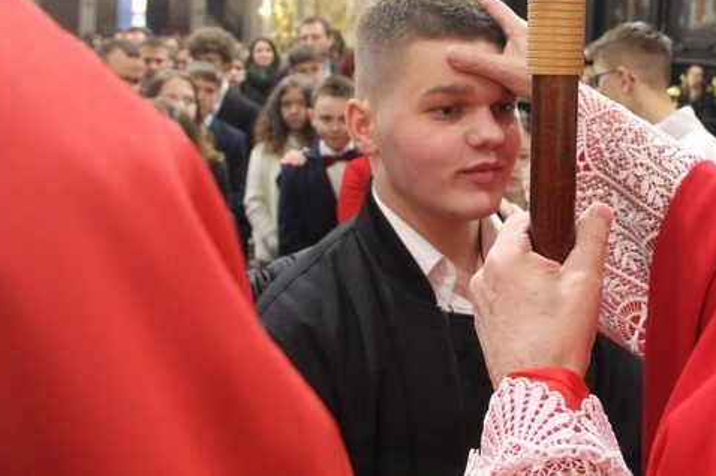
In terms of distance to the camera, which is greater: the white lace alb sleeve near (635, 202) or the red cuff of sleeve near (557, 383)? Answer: The white lace alb sleeve is farther.
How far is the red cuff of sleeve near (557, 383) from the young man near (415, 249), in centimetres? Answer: 33.4 cm or so.
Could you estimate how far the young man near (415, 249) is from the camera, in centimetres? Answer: The camera is 138.4 cm from the young man near (415, 249).
